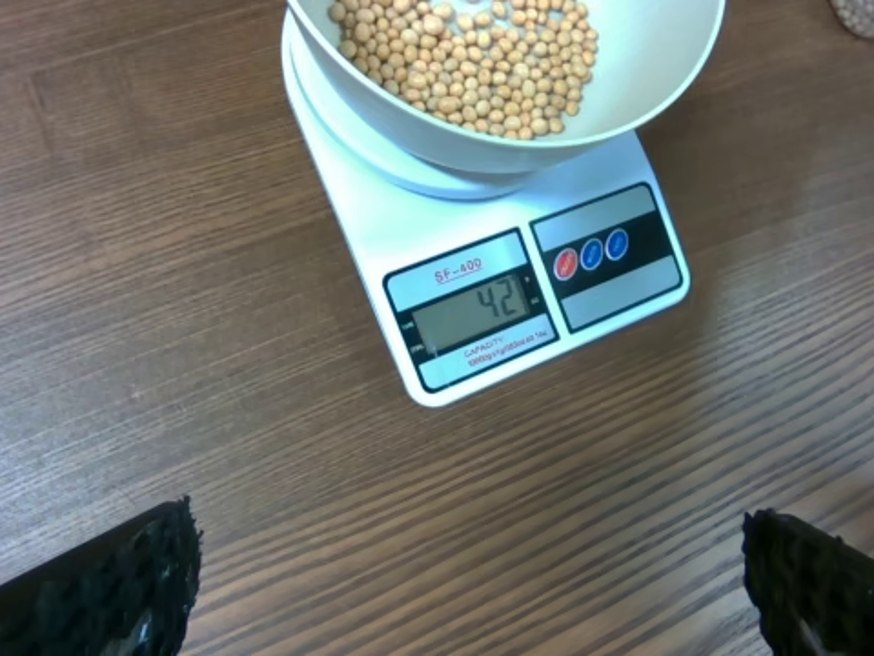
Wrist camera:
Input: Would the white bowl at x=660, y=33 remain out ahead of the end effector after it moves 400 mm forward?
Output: No.
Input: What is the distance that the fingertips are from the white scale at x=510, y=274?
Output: Approx. 183 mm.
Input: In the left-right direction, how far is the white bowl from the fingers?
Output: Right: 72 mm.
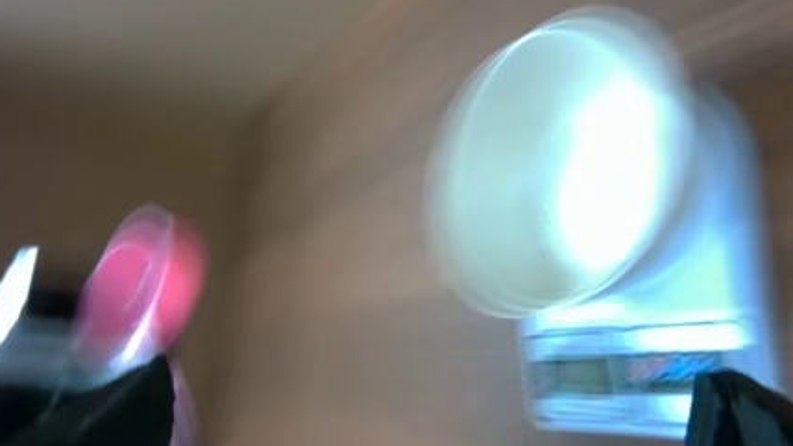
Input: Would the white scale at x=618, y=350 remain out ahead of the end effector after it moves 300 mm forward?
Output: No.
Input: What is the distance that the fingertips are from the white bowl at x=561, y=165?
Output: Approx. 328 mm.
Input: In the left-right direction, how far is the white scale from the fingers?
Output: Right: 107 mm.
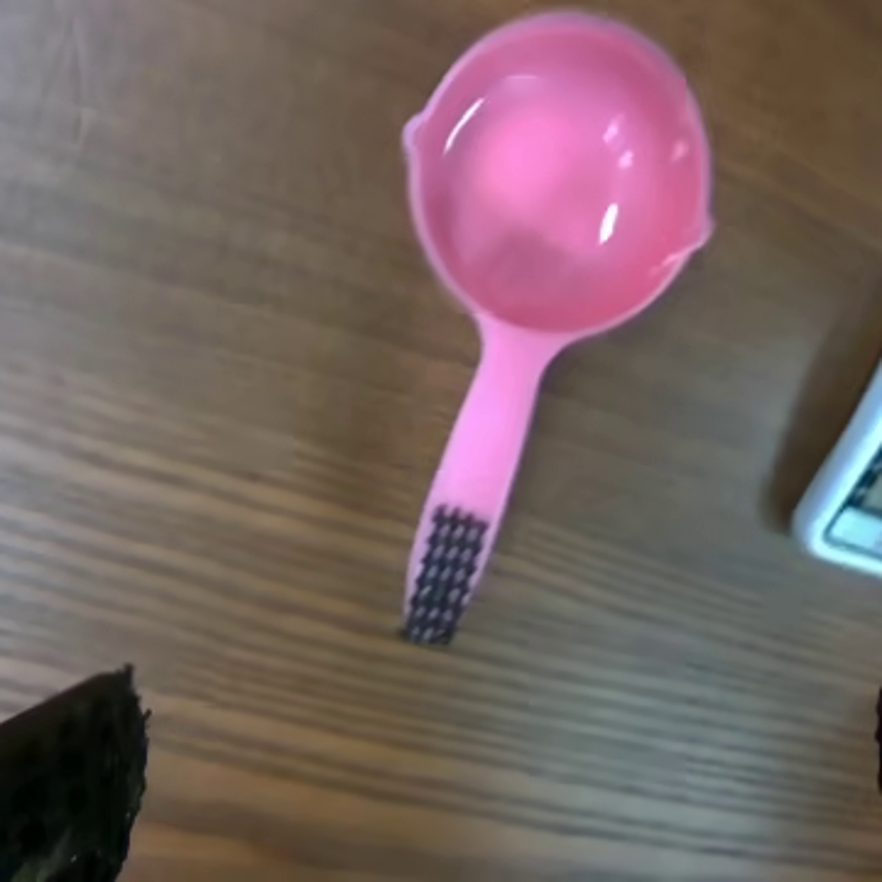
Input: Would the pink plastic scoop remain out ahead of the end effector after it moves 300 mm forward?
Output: No.
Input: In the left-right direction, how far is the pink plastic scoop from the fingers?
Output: Right: 7 mm.
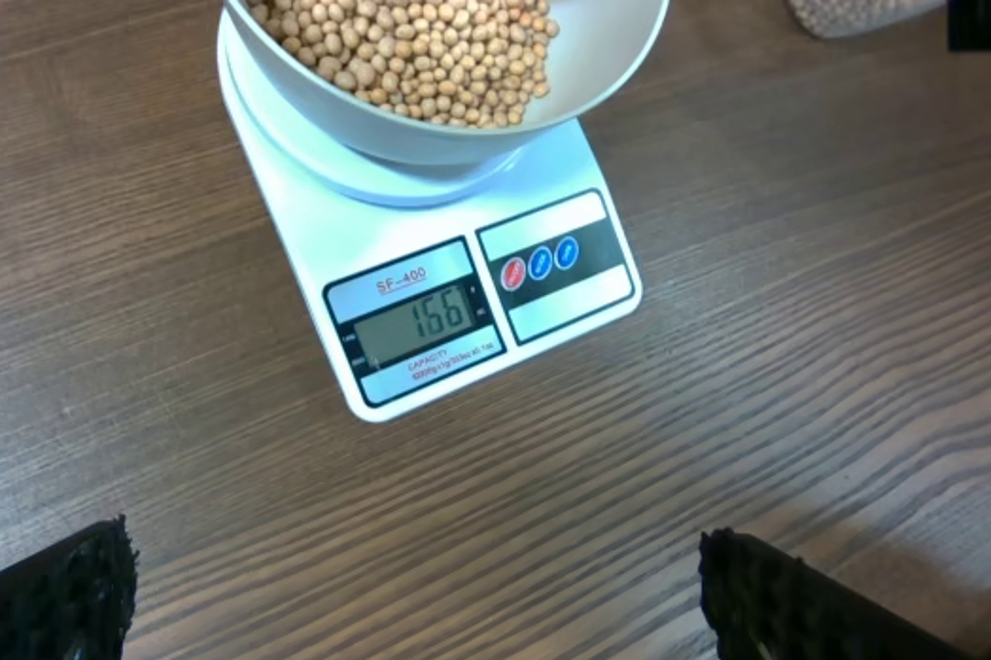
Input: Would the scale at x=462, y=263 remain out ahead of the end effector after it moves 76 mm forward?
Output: Yes.
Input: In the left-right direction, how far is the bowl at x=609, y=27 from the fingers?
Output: Right: 71 mm.
